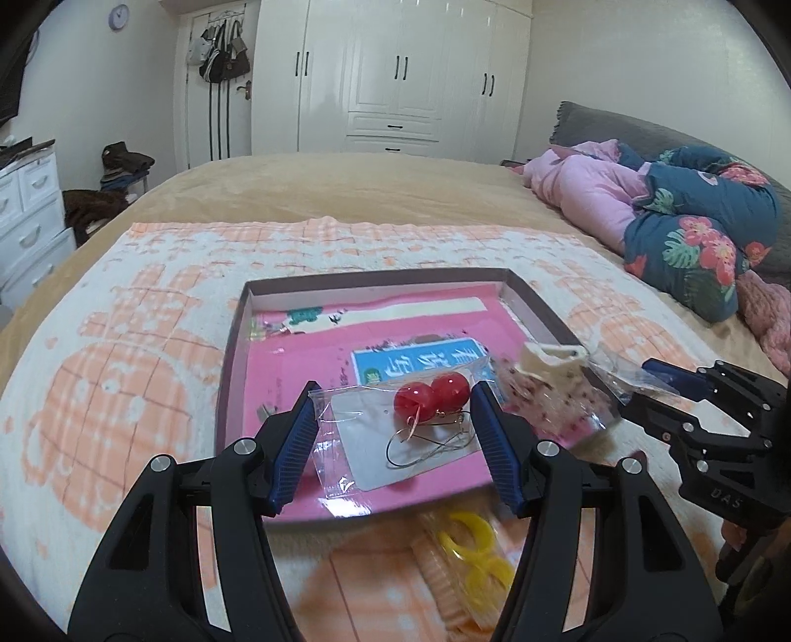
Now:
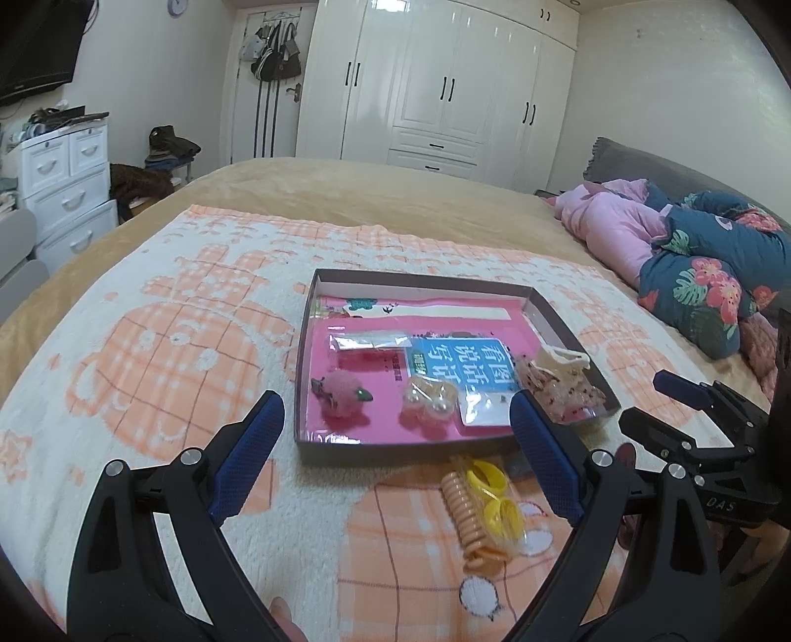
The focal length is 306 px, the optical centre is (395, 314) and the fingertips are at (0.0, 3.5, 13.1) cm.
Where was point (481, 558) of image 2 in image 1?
[465, 635]
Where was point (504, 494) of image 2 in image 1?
[489, 554]
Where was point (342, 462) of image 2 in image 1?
[288, 527]
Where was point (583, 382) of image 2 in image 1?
[582, 383]
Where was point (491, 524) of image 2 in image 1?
[475, 602]
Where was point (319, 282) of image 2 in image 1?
[251, 296]
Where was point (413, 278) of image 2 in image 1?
[363, 277]
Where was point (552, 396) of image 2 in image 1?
[545, 410]
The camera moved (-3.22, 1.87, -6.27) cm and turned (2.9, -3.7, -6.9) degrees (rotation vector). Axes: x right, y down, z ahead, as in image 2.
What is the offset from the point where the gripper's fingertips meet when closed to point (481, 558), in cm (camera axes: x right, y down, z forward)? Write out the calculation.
Same point in image 1: (465, 635)
Lens distortion: too large to triangulate
Depth by eye ≈ 13.9 cm
Right of the camera ≈ 5.4 cm
Down from the camera ≈ 15.2 cm
Offset = (right, down, depth) - fingertips = (5.4, 15.2, 13.9) - (0.0, 3.5, 13.1) = (5.4, 11.7, 0.8) cm
Between the fingers? no
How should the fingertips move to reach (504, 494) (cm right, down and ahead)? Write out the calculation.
Same point in image 1: (489, 554)
Lens distortion: too large to triangulate
Depth by eye ≈ 17.2 cm
Right of the camera ≈ 7.4 cm
Down from the camera ≈ 12.2 cm
Offset = (right, down, depth) - fingertips = (7.4, 12.2, 17.2) - (0.0, 3.5, 13.1) = (7.4, 8.7, 4.1) cm
Between the fingers? no
